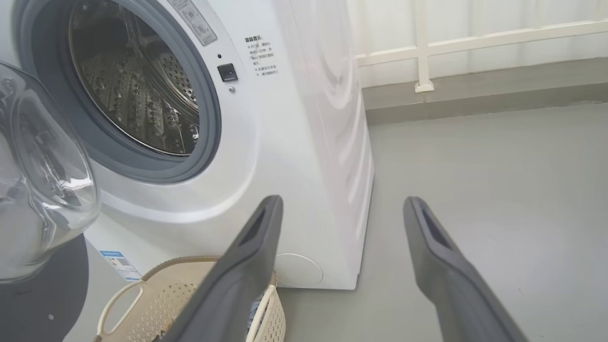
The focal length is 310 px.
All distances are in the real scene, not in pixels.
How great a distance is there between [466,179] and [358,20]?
0.772 metres

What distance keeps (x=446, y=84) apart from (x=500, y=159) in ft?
1.625

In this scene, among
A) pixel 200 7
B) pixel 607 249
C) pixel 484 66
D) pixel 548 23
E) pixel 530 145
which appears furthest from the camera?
pixel 484 66

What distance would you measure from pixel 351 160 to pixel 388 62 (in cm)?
83.7

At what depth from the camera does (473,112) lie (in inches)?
43.01

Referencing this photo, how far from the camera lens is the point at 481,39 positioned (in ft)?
3.605

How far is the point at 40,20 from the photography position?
1.550ft

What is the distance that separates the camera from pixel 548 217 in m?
0.632

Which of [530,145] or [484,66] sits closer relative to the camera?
[530,145]

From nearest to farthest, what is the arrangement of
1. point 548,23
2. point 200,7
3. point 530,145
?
1. point 200,7
2. point 530,145
3. point 548,23

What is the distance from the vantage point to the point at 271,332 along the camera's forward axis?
503 millimetres

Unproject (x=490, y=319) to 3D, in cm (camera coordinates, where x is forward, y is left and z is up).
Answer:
(5.9, -3.9, -3.1)

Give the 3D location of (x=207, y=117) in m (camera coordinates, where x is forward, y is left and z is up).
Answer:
(0.469, 0.141, 0.078)

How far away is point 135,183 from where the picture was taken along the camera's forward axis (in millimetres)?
604

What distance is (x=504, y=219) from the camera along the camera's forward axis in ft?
2.182

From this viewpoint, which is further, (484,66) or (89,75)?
(484,66)

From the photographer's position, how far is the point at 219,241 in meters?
0.607

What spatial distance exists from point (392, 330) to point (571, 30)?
117.7 cm

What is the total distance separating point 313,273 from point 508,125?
849 millimetres

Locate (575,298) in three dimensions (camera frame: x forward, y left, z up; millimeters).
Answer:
(478, -475, -224)

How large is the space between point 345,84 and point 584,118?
2.791 ft

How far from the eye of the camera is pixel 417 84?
4.113 feet

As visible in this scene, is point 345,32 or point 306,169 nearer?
point 306,169
